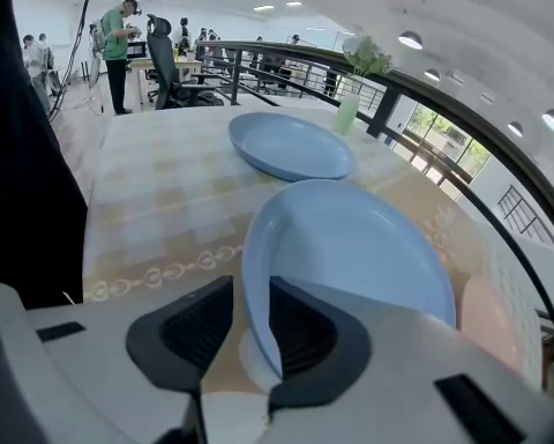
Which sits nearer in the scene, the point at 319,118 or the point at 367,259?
the point at 367,259

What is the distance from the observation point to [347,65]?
0.58 metres

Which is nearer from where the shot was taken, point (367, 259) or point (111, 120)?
point (367, 259)

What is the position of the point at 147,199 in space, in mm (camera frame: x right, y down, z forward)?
(-156, -23, 175)

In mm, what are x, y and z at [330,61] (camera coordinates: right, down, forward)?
(291, -756, 624)

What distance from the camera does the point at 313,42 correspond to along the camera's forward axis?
322.3cm

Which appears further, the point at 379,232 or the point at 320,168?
the point at 320,168

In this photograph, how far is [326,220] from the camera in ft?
0.70

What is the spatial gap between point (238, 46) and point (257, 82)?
225.6 cm

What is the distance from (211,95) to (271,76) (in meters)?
0.52

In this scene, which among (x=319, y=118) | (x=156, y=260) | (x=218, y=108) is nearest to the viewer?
(x=156, y=260)

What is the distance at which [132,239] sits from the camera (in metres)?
0.14

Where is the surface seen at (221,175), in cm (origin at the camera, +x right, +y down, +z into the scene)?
(-8.1, -6.7, 23.6)

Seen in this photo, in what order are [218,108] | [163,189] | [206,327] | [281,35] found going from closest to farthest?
[206,327]
[163,189]
[218,108]
[281,35]

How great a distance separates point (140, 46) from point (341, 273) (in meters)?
3.17

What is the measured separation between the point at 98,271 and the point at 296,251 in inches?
7.71

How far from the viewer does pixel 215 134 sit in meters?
0.30

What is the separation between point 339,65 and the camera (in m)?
0.60

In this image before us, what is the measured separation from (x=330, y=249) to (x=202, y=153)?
0.793ft

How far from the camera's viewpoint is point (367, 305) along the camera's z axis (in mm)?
177

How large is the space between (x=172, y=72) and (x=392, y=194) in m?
1.64

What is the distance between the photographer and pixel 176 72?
0.97 m

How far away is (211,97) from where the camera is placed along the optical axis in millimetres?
1089
